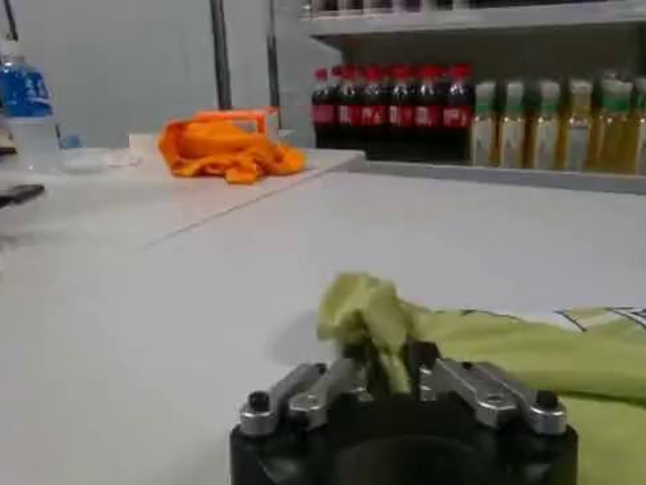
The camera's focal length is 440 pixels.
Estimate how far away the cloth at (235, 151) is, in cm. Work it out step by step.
Actual size ≈ 23.9 cm
Endpoints: (158, 142), (304, 160)
Size in the image = sqrt((304 - 158)^2 + (160 - 142)^2) = 147 px
Depth = focal length * actual size / size in the image = 440 * 23.9 / 147 = 71.5 cm
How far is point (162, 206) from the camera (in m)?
0.510
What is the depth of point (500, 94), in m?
1.066
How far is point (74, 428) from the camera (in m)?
0.180
